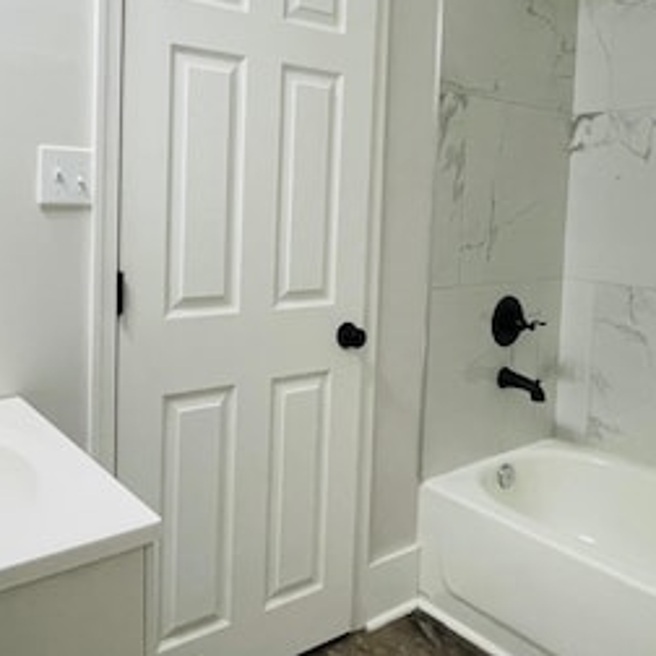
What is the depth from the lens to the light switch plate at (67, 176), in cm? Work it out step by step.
Edge pixels: (64, 145), (64, 209)
Physical size parallel to the image plane ≈ 13.2 cm
Apparent size = 209 - 145 = 64 px
Focal length ≈ 660 px
Depth = focal length · physical size / apparent size = 660 · 13.2 / 64 = 136.1 cm
